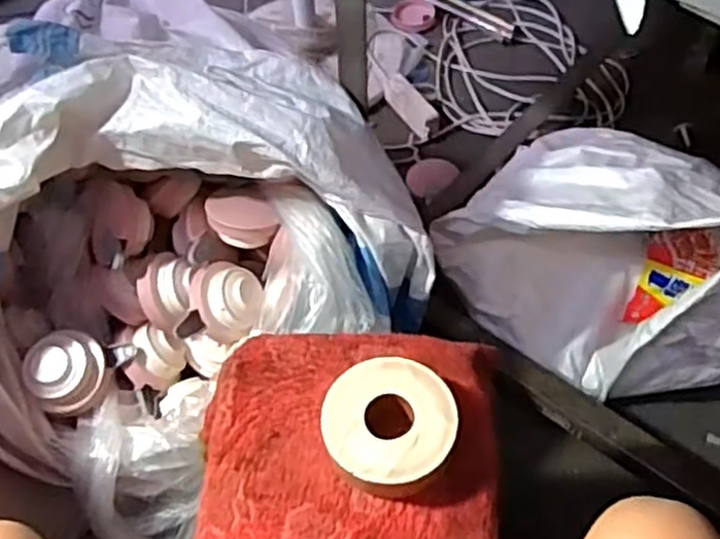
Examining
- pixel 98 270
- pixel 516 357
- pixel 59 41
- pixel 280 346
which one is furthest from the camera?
pixel 516 357

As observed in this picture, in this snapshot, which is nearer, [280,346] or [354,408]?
[354,408]

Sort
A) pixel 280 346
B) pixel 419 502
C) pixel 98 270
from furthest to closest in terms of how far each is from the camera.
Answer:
pixel 98 270
pixel 280 346
pixel 419 502

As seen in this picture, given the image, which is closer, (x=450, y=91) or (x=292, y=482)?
(x=292, y=482)

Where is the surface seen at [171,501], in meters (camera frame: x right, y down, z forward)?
(-0.191, 0.235, 0.745)

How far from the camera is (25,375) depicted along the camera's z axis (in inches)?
27.71

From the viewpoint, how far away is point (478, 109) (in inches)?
52.29

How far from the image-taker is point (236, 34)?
79.3cm

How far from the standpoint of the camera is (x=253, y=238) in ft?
2.578

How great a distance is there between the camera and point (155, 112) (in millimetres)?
662

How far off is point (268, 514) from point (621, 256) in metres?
0.693

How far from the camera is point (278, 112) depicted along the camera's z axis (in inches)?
26.43

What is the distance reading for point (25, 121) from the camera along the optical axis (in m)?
0.628

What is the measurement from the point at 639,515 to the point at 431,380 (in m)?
0.169

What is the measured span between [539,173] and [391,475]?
53.8cm

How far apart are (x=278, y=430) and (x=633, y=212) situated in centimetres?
45.1

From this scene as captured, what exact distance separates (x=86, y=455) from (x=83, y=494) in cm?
3.6

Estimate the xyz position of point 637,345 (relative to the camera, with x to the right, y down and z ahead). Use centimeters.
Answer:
(32.4, 8.9, 86.1)

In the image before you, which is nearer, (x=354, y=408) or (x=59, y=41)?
(x=354, y=408)

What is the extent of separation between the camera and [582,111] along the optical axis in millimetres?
1298

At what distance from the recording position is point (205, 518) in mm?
536

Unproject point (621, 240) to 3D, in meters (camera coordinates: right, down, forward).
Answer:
(0.367, -0.041, 1.034)

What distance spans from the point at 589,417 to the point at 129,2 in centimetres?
73.2
